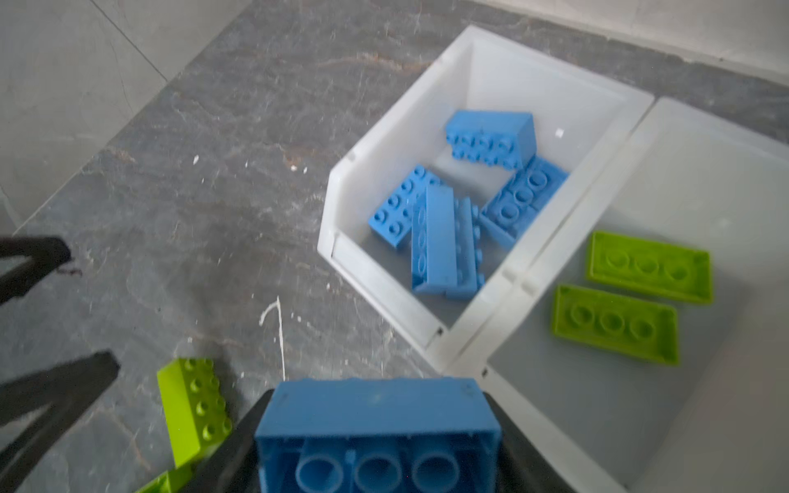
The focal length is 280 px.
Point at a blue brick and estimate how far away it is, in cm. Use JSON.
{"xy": [390, 221], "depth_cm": 21.7}
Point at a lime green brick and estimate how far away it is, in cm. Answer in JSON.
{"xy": [193, 403], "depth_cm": 19.4}
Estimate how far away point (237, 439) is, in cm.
6.9
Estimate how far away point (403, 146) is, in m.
0.200
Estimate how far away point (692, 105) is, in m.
0.223
